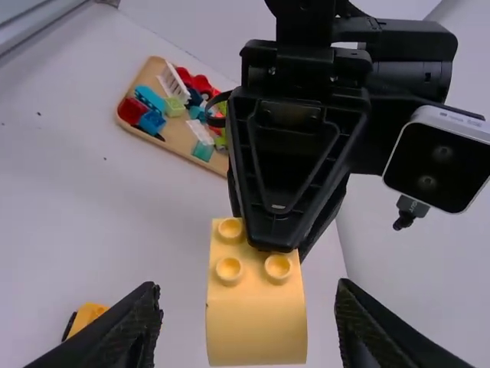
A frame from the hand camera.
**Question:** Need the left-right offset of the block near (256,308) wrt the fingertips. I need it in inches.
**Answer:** 0.1 in right, more or less.

